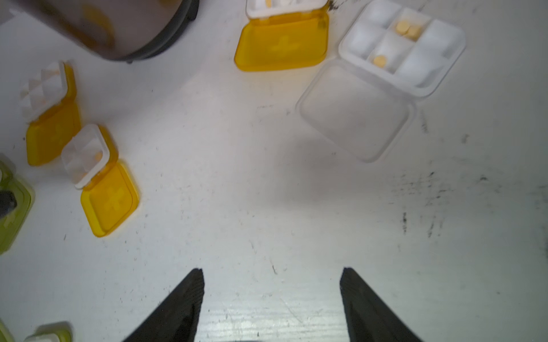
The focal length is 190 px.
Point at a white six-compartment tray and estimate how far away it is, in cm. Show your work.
Pixel: (419, 62)
Opposite edges: (356, 19), (449, 69)
Size in the image = sqrt((449 - 356)^2 + (69 - 19)^2) = 106 px
Physical size: about 9.8 cm
Depth = focal length * physical size / size in the image = 190 * 9.8 / 106 = 17.6 cm
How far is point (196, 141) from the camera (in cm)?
23.5
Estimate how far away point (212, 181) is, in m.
0.222
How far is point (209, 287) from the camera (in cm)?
20.4
